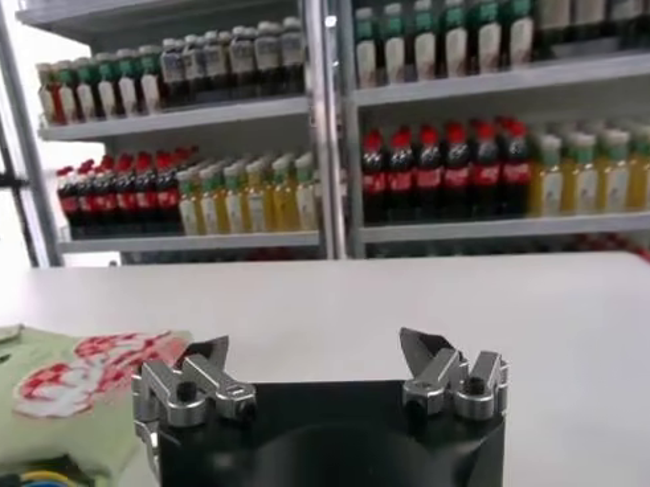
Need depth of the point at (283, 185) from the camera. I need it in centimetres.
It's 124.4 cm away.
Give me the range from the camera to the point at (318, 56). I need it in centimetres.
Roughly 101.2 cm from the viewpoint.
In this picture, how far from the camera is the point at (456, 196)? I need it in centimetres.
115.5 cm from the camera.
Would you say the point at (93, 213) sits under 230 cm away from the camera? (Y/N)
Y
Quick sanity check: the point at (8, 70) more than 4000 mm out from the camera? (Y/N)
N
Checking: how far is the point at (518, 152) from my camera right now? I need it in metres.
1.103 m or so.
